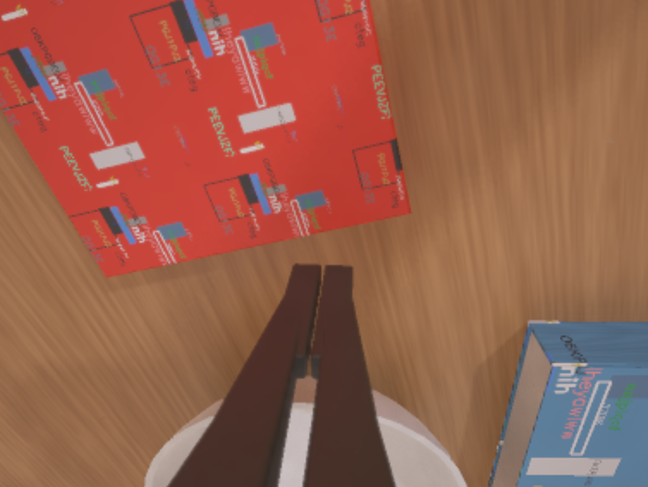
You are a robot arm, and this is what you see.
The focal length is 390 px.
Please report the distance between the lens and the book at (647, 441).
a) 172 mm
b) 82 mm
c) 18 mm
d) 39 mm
a
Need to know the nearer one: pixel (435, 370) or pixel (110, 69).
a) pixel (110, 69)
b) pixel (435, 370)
a
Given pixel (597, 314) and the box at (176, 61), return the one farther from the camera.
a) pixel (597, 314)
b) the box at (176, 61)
a
